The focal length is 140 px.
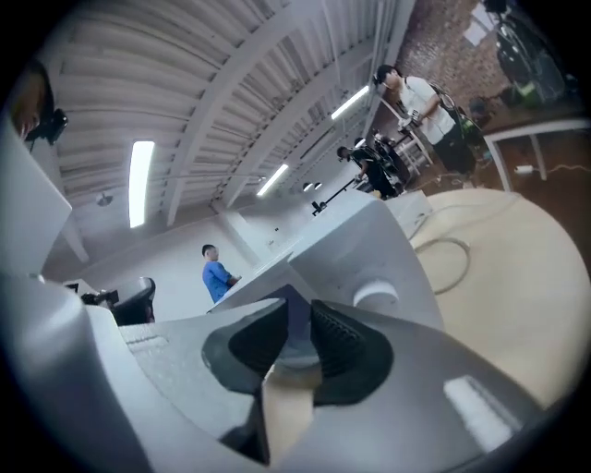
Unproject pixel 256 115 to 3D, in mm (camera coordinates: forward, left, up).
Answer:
(1811, 717, 1923)

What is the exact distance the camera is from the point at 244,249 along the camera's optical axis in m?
3.166

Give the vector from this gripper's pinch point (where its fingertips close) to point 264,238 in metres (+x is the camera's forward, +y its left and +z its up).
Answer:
(3.725, 0.996, -0.109)

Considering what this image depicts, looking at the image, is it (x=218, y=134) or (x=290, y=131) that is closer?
(x=218, y=134)

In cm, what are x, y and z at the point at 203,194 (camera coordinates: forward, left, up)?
(254.1, 204.0, 81.5)

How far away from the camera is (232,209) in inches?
130.19

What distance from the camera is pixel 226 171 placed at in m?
2.553

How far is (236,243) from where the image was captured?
3154mm

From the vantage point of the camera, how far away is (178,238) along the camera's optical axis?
7.041ft

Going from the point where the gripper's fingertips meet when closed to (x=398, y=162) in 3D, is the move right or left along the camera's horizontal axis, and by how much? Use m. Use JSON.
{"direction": "right", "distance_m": 1.908}

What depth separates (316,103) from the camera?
2429 millimetres

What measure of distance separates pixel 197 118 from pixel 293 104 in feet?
5.486

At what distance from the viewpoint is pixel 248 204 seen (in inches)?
157.47

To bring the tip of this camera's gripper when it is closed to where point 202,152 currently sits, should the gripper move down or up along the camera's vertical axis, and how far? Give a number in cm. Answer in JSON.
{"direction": "up", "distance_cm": 129.7}

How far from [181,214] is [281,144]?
9.126 feet

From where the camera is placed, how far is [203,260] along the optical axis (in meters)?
2.348

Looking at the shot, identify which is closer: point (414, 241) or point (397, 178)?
point (414, 241)

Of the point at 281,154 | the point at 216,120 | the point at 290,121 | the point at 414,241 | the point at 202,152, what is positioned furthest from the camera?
the point at 281,154

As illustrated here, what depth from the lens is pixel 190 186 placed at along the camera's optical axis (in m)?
2.059

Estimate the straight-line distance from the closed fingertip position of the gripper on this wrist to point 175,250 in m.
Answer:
2.960

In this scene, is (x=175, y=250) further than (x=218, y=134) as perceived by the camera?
Yes

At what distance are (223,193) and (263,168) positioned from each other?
1.271 meters

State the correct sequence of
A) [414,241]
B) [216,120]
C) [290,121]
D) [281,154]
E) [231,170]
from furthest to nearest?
1. [281,154]
2. [231,170]
3. [290,121]
4. [216,120]
5. [414,241]

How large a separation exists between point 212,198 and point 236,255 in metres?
1.466

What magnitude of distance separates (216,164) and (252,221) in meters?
1.911

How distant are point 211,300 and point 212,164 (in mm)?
2418

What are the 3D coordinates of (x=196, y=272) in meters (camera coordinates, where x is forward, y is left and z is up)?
(2.133, 1.888, -0.726)
